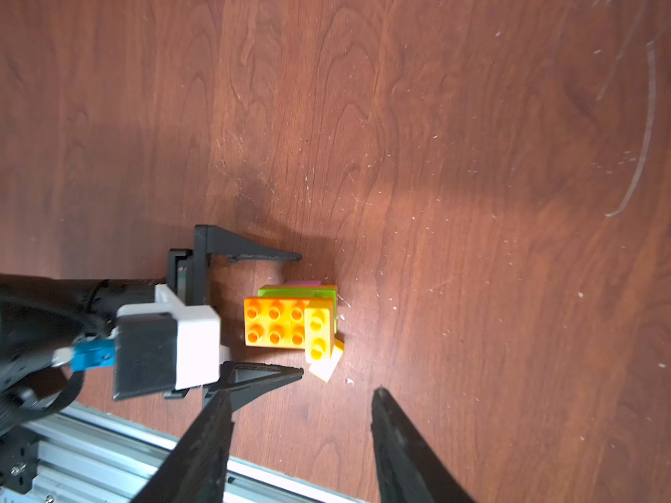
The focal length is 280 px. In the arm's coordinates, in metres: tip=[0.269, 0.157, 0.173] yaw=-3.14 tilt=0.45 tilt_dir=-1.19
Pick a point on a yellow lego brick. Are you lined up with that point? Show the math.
Yellow lego brick: pixel (318, 322)
Going straight down, the gripper lands at: (330, 315)
Gap right in the picture ≈ -0.009 m
Gap up in the picture ≈ -0.005 m
Picture right, in the arm's axes = (cos(yaw), sin(yaw)) = (cos(-3.14), sin(-3.14)) = (-1.000, -0.002)
Picture up, in the arm's axes = (-sin(yaw), cos(yaw)) = (0.002, -1.000)
Move = gap right × picture right + gap up × picture up = -0.009 × (-1.000, -0.002) + (-0.005) × (0.002, -1.000) = (0.009, 0.005) m
Target = tip + move = (0.269, 0.157) + (0.009, 0.005) = (0.278, 0.162) m
Distance to move = √(0.009² + 0.005²) = 0.010 m
Lined up (within 0.02 m)? 0.010 < 0.02, so yes
